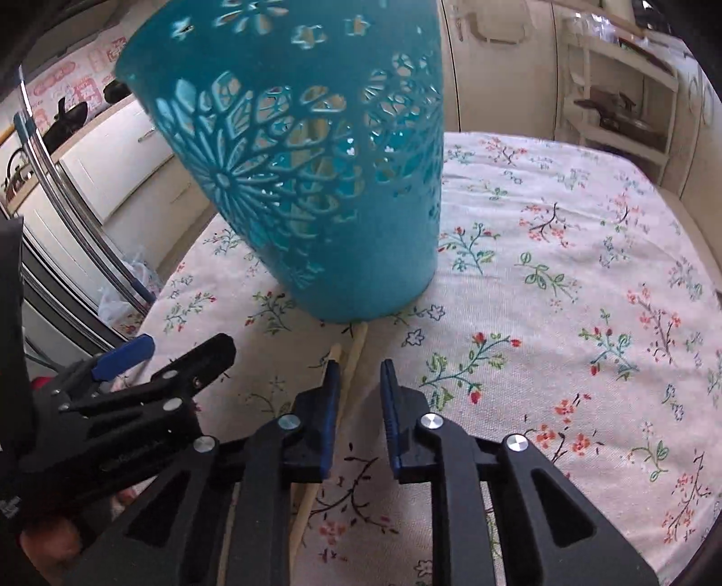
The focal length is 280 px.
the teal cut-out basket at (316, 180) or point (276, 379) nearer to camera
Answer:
In the comparison between the teal cut-out basket at (316, 180) and point (276, 379), the closer to the camera is the teal cut-out basket at (316, 180).
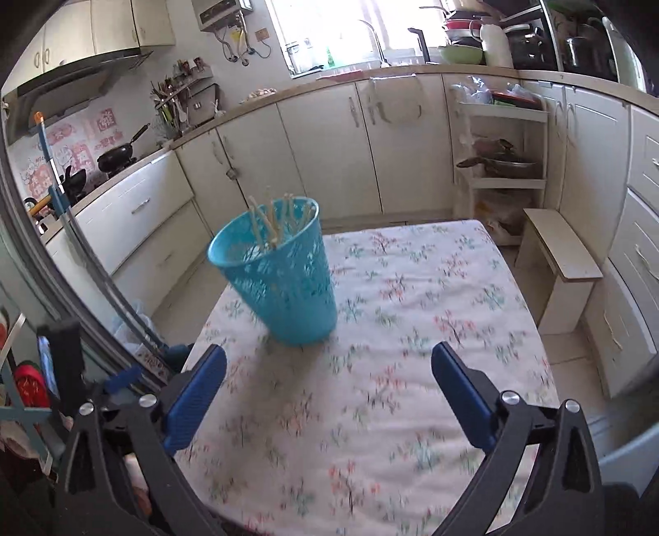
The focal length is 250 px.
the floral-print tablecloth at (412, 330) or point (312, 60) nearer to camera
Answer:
In the comparison between the floral-print tablecloth at (412, 330) and point (312, 60), the closer to the camera is the floral-print tablecloth at (412, 330).
